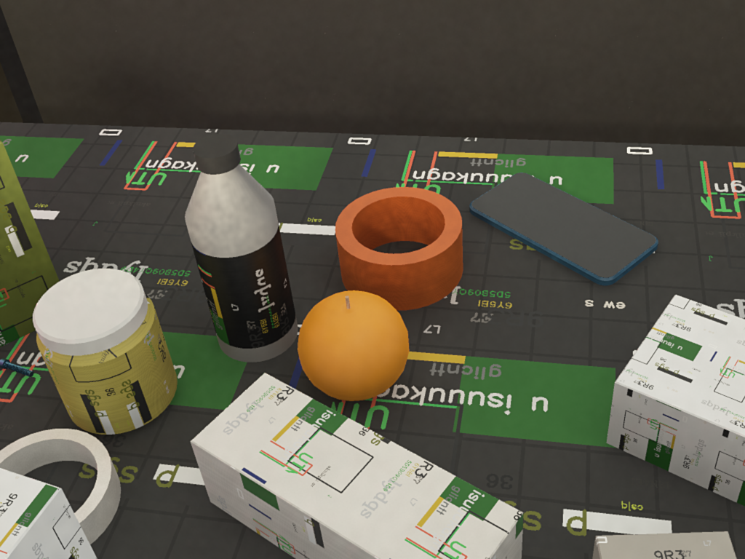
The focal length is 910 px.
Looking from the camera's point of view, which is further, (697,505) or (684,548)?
(697,505)

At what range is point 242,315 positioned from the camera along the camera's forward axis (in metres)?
0.666

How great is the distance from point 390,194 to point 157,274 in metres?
0.214

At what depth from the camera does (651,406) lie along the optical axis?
0.565 metres

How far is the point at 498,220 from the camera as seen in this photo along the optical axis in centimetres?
79.3

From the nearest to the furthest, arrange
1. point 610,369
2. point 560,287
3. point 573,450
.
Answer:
1. point 573,450
2. point 610,369
3. point 560,287

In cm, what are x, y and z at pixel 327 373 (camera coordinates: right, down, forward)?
(-3.1, 6.4, 62.0)

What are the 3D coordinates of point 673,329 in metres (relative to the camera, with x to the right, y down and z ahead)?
(0.200, 0.033, 0.603)

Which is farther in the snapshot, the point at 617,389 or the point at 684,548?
the point at 617,389

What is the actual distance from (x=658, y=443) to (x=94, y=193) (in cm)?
58.5

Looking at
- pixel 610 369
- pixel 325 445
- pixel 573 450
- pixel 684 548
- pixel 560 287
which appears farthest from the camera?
pixel 560 287

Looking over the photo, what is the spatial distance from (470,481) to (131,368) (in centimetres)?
24.1

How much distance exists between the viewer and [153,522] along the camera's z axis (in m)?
0.595

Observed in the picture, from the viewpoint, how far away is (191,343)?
2.363 feet

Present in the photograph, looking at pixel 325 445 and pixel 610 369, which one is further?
pixel 610 369

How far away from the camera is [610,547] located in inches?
19.12

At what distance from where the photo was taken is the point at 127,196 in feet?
2.900

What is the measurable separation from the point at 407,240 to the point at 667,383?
293 mm

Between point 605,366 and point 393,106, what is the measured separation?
651 mm

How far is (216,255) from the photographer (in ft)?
2.069

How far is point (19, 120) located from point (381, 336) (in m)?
1.908

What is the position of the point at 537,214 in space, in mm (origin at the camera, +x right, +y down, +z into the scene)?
(145, -57, 796)

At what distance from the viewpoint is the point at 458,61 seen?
1164 mm
